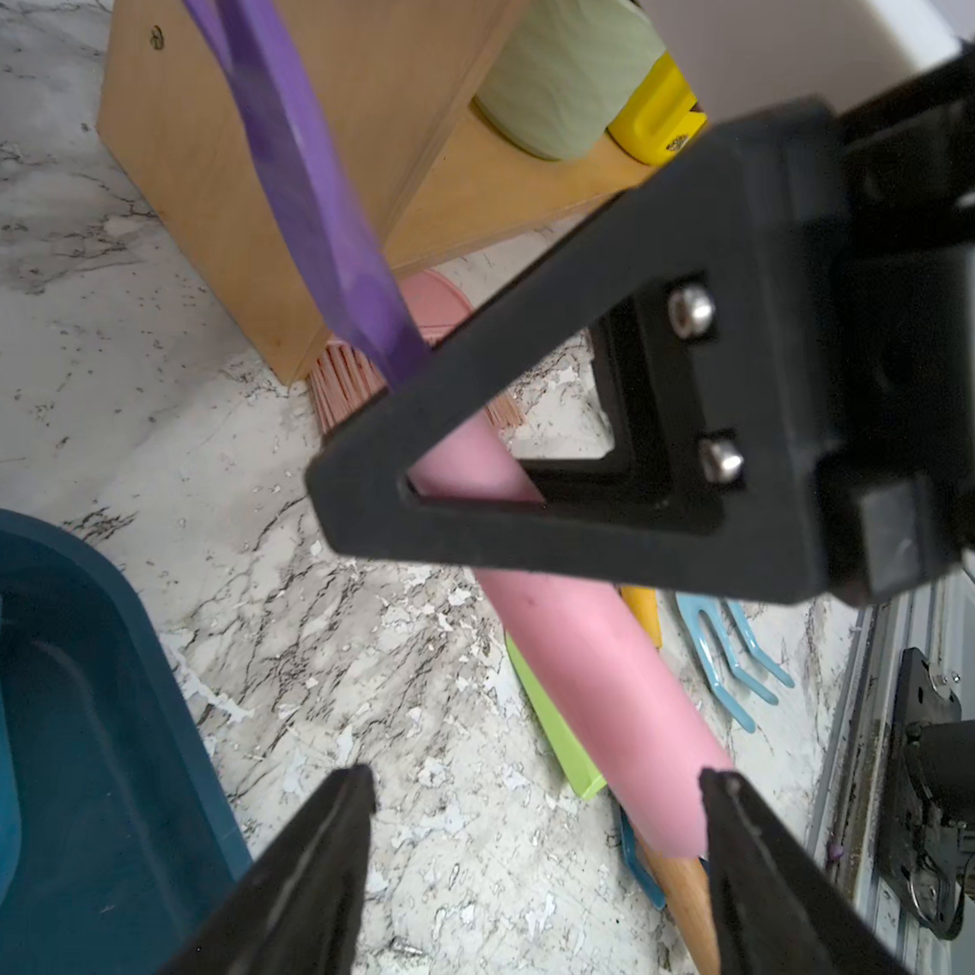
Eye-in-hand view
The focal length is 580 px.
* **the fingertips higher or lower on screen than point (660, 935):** higher
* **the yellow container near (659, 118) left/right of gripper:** right
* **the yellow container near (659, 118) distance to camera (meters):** 0.400
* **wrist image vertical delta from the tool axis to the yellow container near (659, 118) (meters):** up by 0.111
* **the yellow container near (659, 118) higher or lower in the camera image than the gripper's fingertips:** higher
